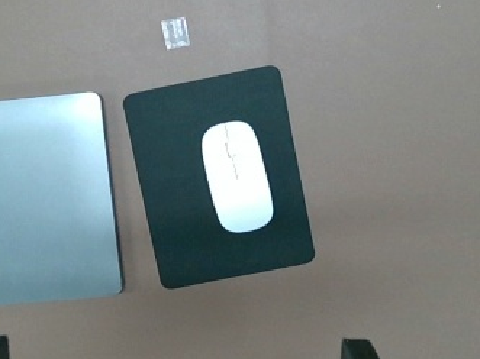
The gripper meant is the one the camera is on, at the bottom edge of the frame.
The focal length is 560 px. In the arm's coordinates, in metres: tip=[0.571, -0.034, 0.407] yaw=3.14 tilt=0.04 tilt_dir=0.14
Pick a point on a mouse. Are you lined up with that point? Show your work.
Mouse: at (237, 177)
Going straight down, the gripper lands at: (218, 162)
Offset right in the image ≈ 0.019 m
Offset up in the image ≈ -0.015 m
Image right, in the arm's axes = (cos(yaw), sin(yaw)) = (cos(3.14), sin(3.14)) = (-1.000, 0.002)
Image up, in the arm's axes = (-sin(yaw), cos(yaw)) = (-0.002, -1.000)
Move = offset right × image right + offset up × image up = 0.019 × (-1.000, 0.002) + (-0.015) × (-0.002, -1.000) = (-0.019, 0.015) m
Target = tip + move = (0.571, -0.034) + (-0.019, 0.015) = (0.552, -0.019) m
Length of the move = √((-0.019)² + 0.015²) = 0.024 m
Lined up (within 0.02 m)? 0.024 ≥ 0.02, so no
